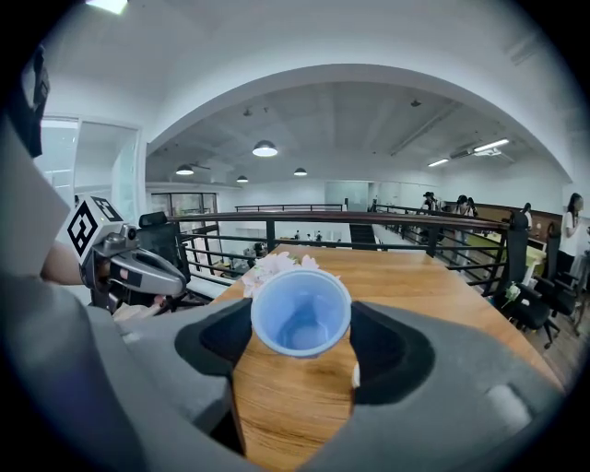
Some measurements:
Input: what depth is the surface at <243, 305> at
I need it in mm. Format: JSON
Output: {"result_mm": 77}
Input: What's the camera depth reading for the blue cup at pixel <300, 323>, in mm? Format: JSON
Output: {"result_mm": 104}
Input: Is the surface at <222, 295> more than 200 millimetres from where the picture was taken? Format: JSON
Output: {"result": true}
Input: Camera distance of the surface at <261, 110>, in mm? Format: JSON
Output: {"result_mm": 2551}
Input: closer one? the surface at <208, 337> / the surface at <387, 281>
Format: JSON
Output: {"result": "surface at <208, 337>"}
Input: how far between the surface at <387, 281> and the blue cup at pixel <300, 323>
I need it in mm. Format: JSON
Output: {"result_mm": 545}
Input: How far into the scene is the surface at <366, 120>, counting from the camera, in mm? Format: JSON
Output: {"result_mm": 3040}
